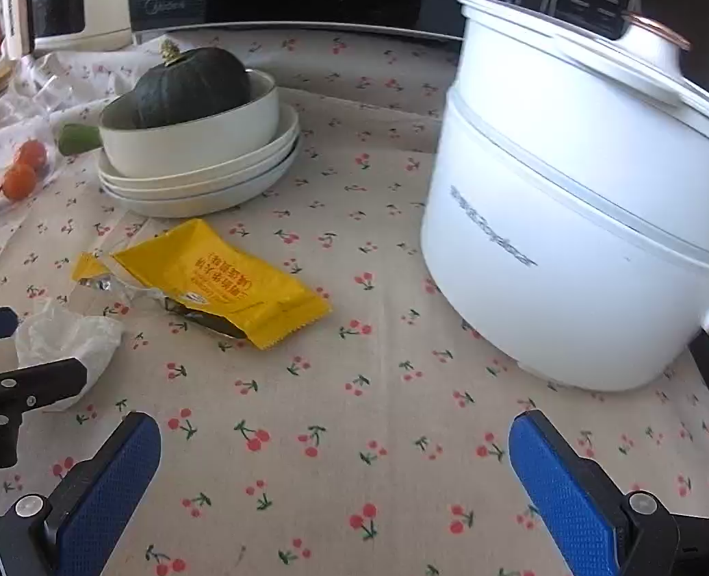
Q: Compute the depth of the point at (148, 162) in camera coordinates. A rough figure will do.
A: 26 centimeters
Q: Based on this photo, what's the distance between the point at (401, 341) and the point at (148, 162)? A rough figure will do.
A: 21 centimeters
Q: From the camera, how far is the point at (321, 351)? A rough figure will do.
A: 23 centimeters
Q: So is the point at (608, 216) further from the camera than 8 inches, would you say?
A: no
